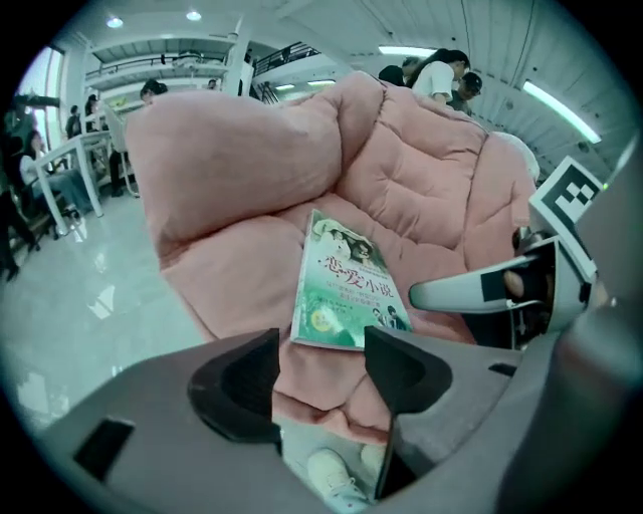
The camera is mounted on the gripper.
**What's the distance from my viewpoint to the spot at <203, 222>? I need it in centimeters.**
It's about 13 centimeters away.

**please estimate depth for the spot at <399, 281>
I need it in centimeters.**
About 25 centimeters.

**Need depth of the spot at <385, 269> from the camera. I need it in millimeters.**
The spot at <385, 269> sits about 242 millimeters away.

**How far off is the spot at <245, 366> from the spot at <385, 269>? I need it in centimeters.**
About 23 centimeters apart.

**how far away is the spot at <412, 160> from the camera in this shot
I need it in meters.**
0.36 meters from the camera.

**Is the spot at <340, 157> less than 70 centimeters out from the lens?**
Yes

